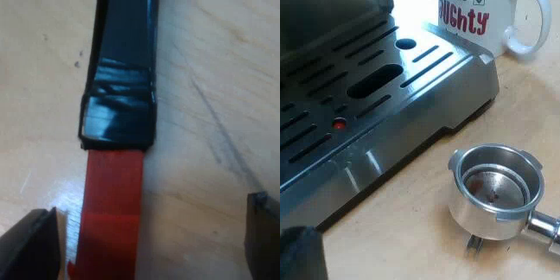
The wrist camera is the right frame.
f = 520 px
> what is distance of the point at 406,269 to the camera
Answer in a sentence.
From where the picture was taken, the point at 406,269 is about 14.3 in away.
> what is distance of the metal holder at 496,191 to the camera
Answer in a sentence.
From where the picture was taken, the metal holder at 496,191 is about 14.0 in away.
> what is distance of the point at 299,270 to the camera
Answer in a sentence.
From where the picture was taken, the point at 299,270 is about 4.0 in away.
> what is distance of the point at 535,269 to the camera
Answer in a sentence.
From where the picture was taken, the point at 535,269 is about 14.2 in away.
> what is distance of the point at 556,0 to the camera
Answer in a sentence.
From where the picture was taken, the point at 556,0 is about 25.4 in away.
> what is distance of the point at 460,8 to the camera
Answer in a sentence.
From where the picture was taken, the point at 460,8 is about 20.1 in away.
